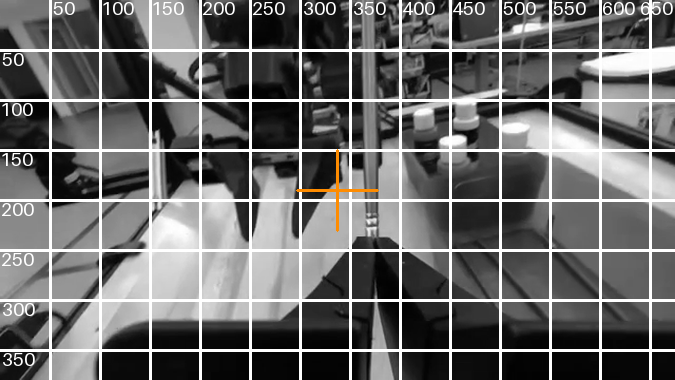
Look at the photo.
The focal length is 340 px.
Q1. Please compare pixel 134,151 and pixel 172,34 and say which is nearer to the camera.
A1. Pixel 134,151

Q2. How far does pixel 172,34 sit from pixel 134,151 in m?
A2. 2.15 m

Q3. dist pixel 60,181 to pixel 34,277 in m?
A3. 1.80 m

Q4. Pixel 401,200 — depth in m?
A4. 0.47 m

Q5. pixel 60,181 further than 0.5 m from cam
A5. Yes

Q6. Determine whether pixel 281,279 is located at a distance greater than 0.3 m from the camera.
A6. Yes

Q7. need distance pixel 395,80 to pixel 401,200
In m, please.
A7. 1.90 m

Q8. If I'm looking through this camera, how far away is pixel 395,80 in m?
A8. 2.20 m

